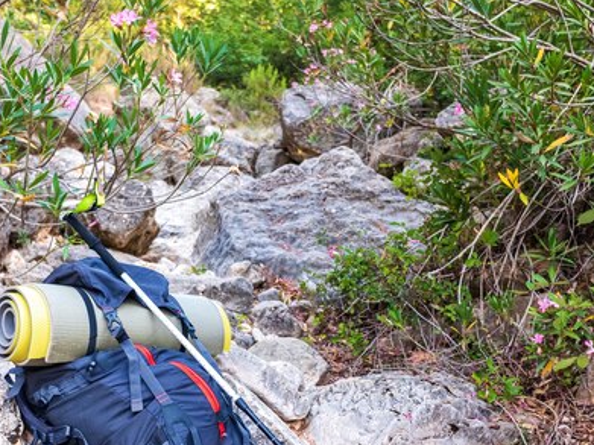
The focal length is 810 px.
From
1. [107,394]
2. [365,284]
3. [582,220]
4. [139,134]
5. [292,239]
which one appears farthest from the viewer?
[292,239]

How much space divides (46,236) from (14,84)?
10.7ft

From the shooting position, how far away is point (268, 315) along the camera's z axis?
5.41 meters

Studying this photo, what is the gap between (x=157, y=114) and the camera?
456 centimetres

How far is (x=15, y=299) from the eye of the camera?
2931 millimetres

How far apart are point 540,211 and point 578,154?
55cm

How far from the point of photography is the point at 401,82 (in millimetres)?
6294

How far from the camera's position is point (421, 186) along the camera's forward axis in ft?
23.0

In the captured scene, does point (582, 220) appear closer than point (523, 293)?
Yes

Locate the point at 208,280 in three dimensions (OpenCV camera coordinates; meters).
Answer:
(-0.61, 0.40, 5.63)

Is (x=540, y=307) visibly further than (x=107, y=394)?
Yes

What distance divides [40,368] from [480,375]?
2.15 meters

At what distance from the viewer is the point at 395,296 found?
16.1 ft

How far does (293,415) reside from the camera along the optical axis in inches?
149

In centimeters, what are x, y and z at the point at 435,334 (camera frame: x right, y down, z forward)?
(78, 64, 461)

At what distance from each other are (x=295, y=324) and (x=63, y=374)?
2643 mm

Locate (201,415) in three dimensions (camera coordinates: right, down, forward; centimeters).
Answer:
(-35, 70, 293)

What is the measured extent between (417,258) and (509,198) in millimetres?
912

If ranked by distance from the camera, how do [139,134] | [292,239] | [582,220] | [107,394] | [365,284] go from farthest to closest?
[292,239] → [365,284] → [139,134] → [582,220] → [107,394]

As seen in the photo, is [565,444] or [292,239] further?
[292,239]

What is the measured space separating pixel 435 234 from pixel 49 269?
2.61 meters

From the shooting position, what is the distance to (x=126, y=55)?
3.78 metres

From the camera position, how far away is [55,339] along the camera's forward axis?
9.51 feet
